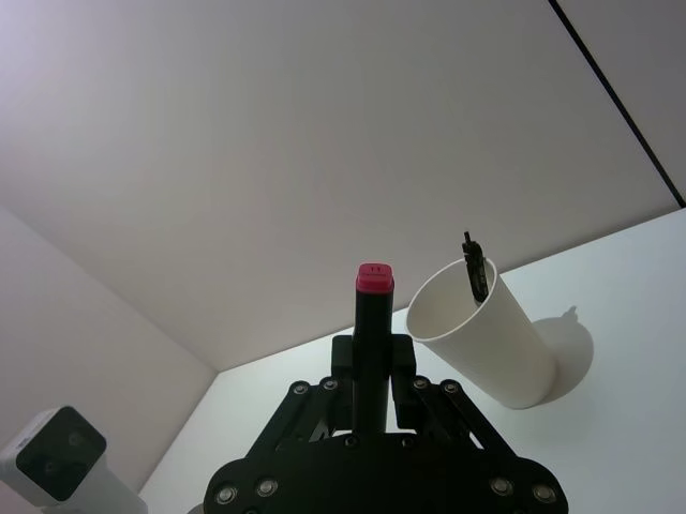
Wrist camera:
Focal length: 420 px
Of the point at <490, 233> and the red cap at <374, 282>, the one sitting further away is the point at <490, 233>.
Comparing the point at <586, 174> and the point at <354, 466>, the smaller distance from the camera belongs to the point at <354, 466>.
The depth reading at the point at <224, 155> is 54.5cm.
